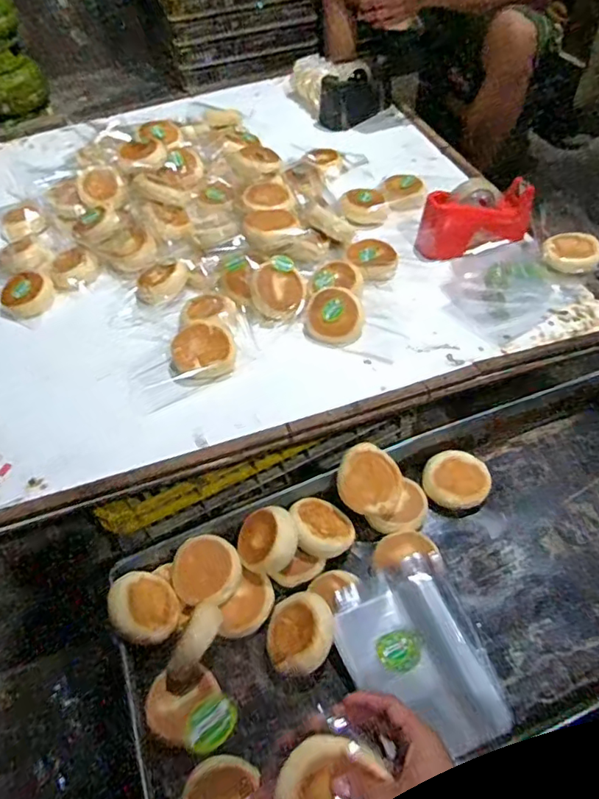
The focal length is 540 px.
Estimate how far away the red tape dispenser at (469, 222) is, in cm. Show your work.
Edge pixels: (417, 231), (532, 211)
True size ≈ 21.2 cm
Apparent size = √((532 − 417)² + (231 − 211)²) = 117 px
Distance from the camera = focal length × true size / apparent size = 540 × 21.2 / 117 = 97.8 cm
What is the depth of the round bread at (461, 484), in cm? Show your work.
Edge pixels: (422, 481), (492, 481)
True size ≈ 10.4 cm
Apparent size = 492 − 422 = 70 px
Distance from the camera = focal length × true size / apparent size = 540 × 10.4 / 70 = 80.2 cm
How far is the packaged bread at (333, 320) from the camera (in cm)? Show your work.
Edge pixels: (303, 318), (364, 318)
True size ≈ 9.6 cm
Apparent size = 364 − 303 = 61 px
Distance from the camera = focal length × true size / apparent size = 540 × 9.6 / 61 = 85.0 cm
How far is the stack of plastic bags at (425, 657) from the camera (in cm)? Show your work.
Edge pixels: (375, 575), (462, 757)
True size ≈ 24.6 cm
Apparent size = √((462 − 375)² + (757 − 575)²) = 202 px
Distance from the camera = focal length × true size / apparent size = 540 × 24.6 / 202 = 65.8 cm
